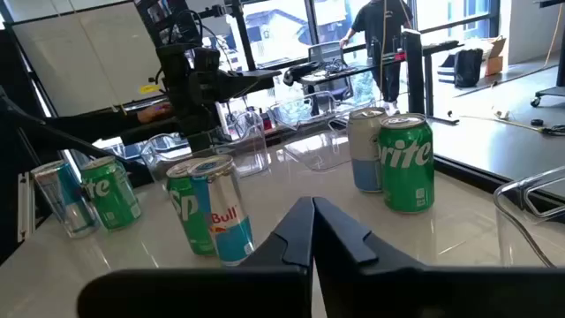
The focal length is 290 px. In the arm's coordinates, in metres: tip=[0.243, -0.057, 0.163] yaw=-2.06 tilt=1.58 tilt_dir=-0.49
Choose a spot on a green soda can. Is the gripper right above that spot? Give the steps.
Green soda can: at (179, 185)
Going straight down, the gripper lands: below the picture
Gap right in the picture: about -0.149 m
Gap up in the picture: about 0.204 m
Picture right, in the arm's axes = (cos(yaw), sin(yaw)) = (cos(-2.06), sin(-2.06)) = (-0.470, -0.883)
Picture up, in the arm's axes = (-sin(yaw), cos(yaw)) = (0.883, -0.470)
Move = gap right * picture right + gap up * picture up = -0.149 * (-0.470, -0.883) + 0.204 * (0.883, -0.470) = (0.250, 0.036) m
Goal = tip + move = (0.243, -0.057) + (0.250, 0.036) = (0.493, -0.021) m
Length of the move = sqrt(0.250^2 + 0.036^2) = 0.253 m
Lined up (within 0.02 m)? 0.253 >= 0.02, so no
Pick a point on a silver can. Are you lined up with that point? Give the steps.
Silver can: at (364, 124)
Going straight down, the gripper lands: below the picture
Gap right in the picture: about 0.089 m
Gap up in the picture: about 0.306 m
Picture right, in the arm's axes = (cos(yaw), sin(yaw)) = (cos(-2.06), sin(-2.06)) = (-0.470, -0.883)
Picture up, in the arm's axes = (-sin(yaw), cos(yaw)) = (0.883, -0.470)
Move = gap right * picture right + gap up * picture up = 0.089 * (-0.470, -0.883) + 0.306 * (0.883, -0.470) = (0.228, -0.222) m
Goal = tip + move = (0.243, -0.057) + (0.228, -0.222) = (0.471, -0.279) m
Length of the move = sqrt(0.228^2 + (-0.222)^2) = 0.318 m
Lined up (within 0.02 m)? 0.318 >= 0.02, so no
